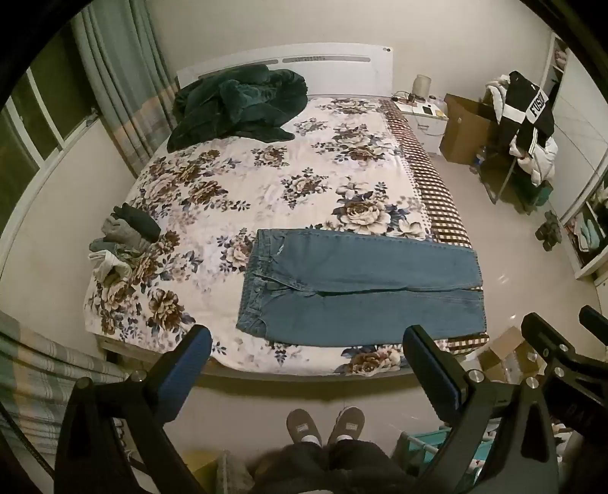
> Find the bedsheet. Give the pixel, then the depth in inches. Format: JSON
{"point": [243, 198], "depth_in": 37.9}
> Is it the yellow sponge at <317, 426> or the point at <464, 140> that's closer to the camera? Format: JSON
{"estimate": null}
> What's the 3D distance the point at <383, 394> to the point at <449, 89>? Give it in inches. Format: JSON
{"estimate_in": 96.6}
> The point at <262, 365> and the point at <294, 71>: distance? Give it in inches. Format: JSON
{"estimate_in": 78.1}
> The point at <395, 426> and the blanket at <236, 106>: distance? Give it in inches. Format: JSON
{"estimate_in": 75.4}
